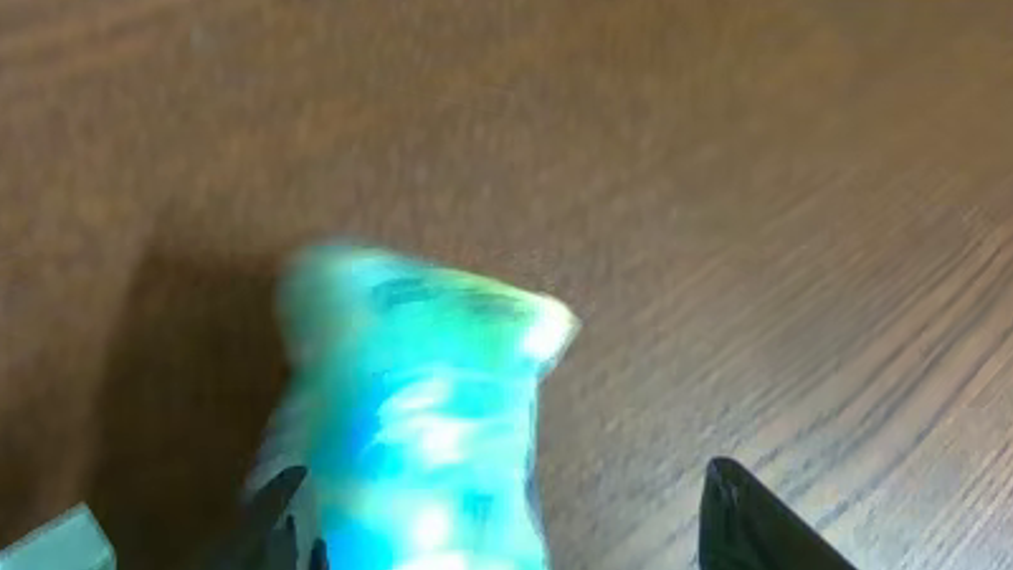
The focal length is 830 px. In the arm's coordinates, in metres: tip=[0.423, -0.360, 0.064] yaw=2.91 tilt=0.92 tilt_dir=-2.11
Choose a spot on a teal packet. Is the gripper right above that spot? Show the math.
Teal packet: at (426, 345)
Going straight down, the gripper lands at: (426, 520)
Error right in the image ~ 0.001 m
Error up in the image ~ 0.028 m
Image right, in the arm's axes = (cos(yaw), sin(yaw)) = (cos(2.91), sin(2.91)) = (-0.973, 0.230)
Image up, in the arm's axes = (-sin(yaw), cos(yaw)) = (-0.230, -0.973)
Move = error right * image right + error up * image up = 0.001 * (-0.973, 0.230) + 0.028 * (-0.230, -0.973) = (-0.007, -0.027) m
Goal = tip + move = (0.423, -0.360) + (-0.007, -0.027) = (0.416, -0.387) m
Length of the move = sqrt((-0.007)**2 + (-0.027)**2) = 0.028 m
Lined up (within 0.02 m)? 0.028 >= 0.02, so no
